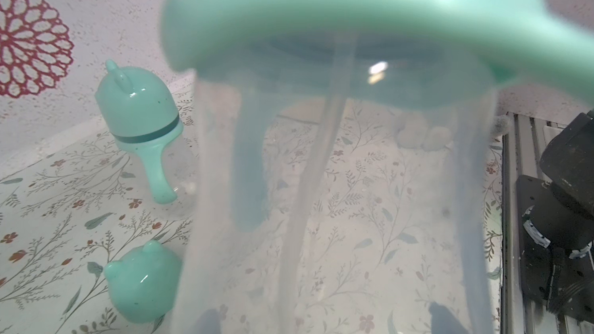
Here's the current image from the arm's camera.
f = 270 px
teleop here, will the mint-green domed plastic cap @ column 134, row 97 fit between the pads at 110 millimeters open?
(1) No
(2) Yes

2

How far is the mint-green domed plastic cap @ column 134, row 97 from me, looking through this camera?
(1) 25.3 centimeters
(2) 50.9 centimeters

1

